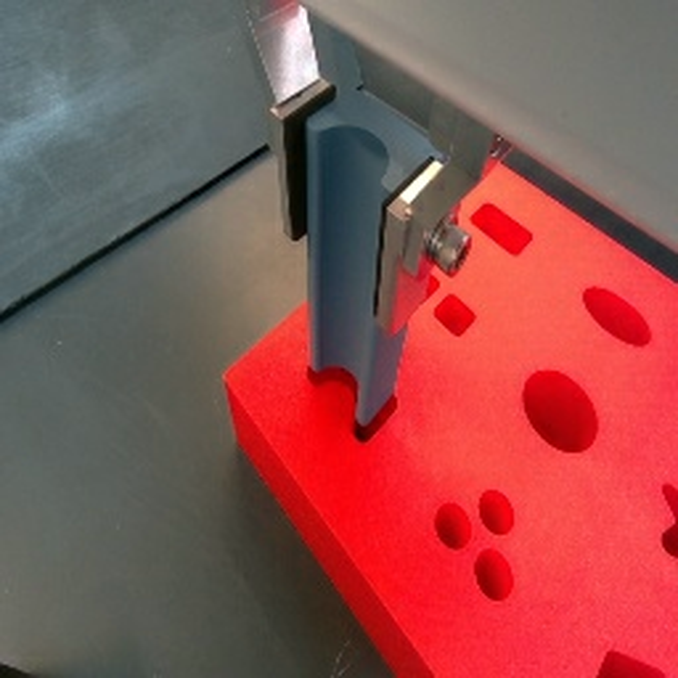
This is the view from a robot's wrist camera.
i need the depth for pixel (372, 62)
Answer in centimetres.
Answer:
41.8 centimetres
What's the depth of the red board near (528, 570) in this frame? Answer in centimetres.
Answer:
16.4 centimetres
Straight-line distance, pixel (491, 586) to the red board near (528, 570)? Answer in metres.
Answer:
0.017 metres
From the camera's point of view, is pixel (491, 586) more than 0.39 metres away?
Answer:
no
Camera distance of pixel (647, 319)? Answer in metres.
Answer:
0.231 metres
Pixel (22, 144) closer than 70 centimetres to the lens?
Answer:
yes
